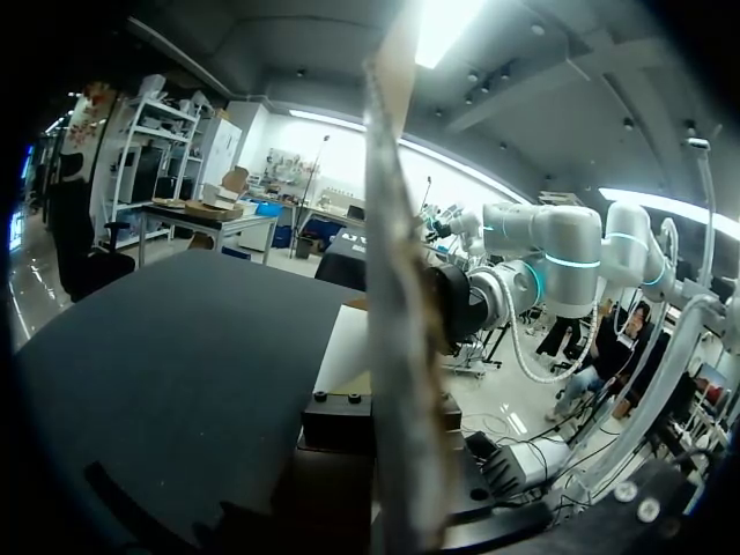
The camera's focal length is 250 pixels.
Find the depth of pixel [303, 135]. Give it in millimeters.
3937mm or so.
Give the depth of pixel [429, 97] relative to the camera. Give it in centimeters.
The depth is 316.3cm.
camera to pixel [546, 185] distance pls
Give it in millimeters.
Close to 4306mm.
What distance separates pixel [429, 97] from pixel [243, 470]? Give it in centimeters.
approx 462.9cm
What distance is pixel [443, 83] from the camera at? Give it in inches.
Pixel [443, 83] sits about 102.7in away.
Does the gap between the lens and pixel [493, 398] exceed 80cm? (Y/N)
Y.
